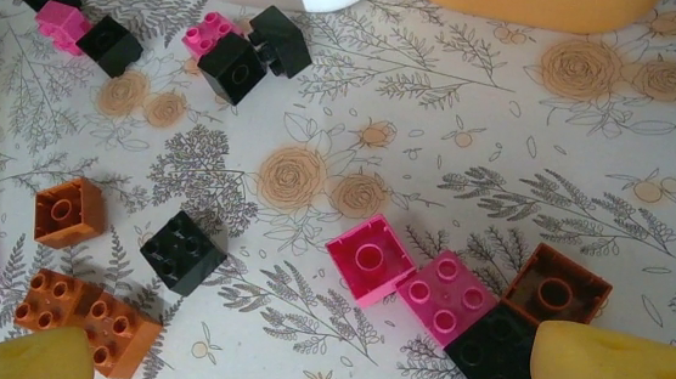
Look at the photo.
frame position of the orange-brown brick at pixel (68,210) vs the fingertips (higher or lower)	higher
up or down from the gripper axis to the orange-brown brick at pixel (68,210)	down
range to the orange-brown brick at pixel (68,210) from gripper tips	23.6 cm
